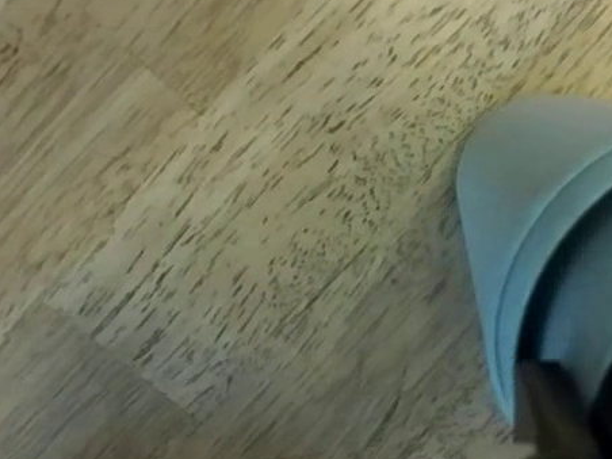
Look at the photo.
[request] At what distance from the camera does the spot at pixel (100,419) appear, in cm?
[reply] 35.0
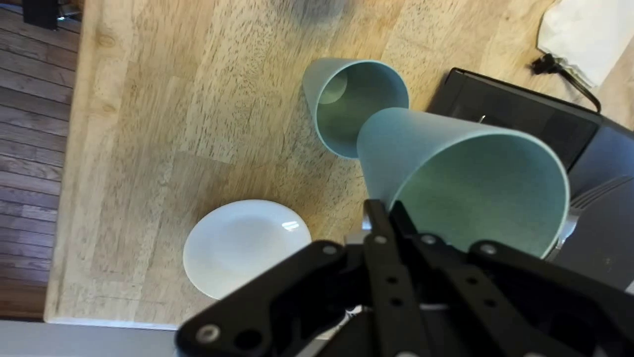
[request] At what distance from the camera does the spot at pixel (140,31) appear, in cm?
[reply] 35.7
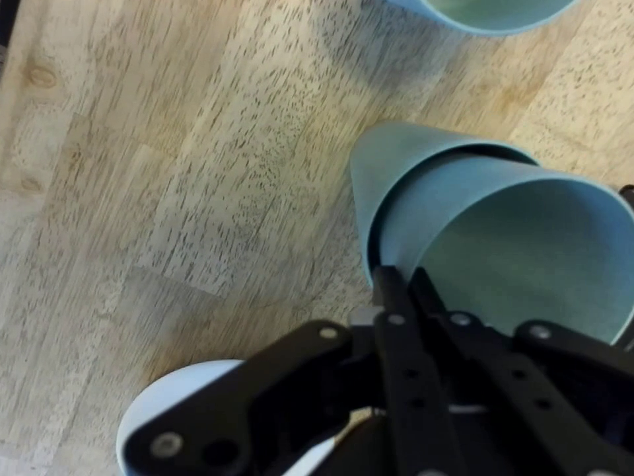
[request] At what distance from the camera does the spot at pixel (222,114) appear, in cm?
[reply] 30.1
